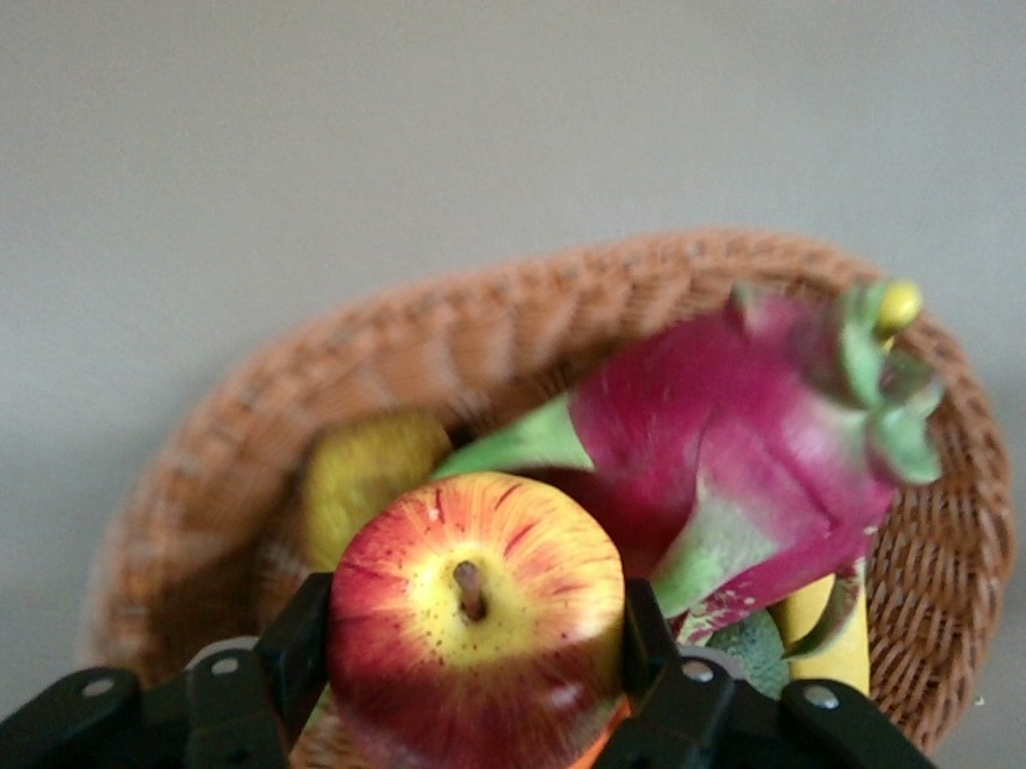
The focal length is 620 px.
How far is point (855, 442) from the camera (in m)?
0.169
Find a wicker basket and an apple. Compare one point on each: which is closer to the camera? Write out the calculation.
Wicker basket: pixel (197, 561), depth ≈ 19.4 cm
Apple: pixel (475, 624), depth ≈ 12.3 cm
Comparison: 12.3 < 19.4
Closer: apple
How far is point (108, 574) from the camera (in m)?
0.173
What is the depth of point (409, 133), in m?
0.257
